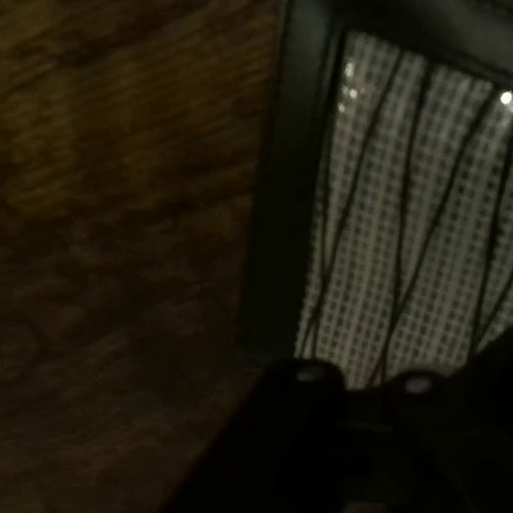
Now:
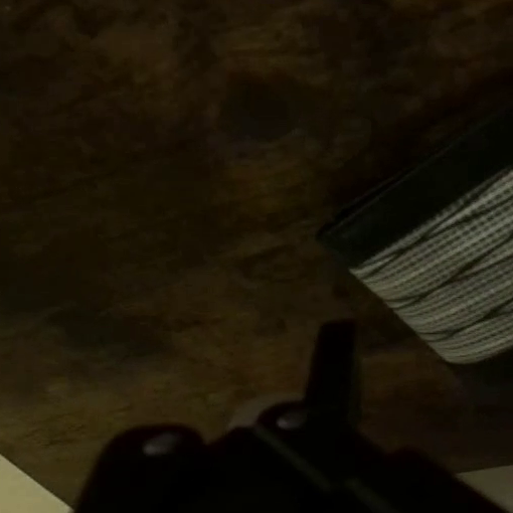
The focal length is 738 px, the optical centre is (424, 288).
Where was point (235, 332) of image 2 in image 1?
out of view
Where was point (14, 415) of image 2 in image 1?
out of view
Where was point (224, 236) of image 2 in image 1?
out of view
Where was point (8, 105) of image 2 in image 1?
out of view
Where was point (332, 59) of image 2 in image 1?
out of view
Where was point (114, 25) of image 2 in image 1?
out of view
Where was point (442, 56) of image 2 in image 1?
[89, 264]
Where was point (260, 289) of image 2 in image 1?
out of view
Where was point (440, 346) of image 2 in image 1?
out of view
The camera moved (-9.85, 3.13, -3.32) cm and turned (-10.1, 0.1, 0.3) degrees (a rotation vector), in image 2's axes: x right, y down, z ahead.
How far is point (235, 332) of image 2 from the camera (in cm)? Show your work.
In image 1: out of view, so can't triangulate
Depth by eye ≈ 33.5 cm
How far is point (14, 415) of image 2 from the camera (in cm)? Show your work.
In image 1: out of view, so can't triangulate
Depth by eye ≈ 40.6 cm
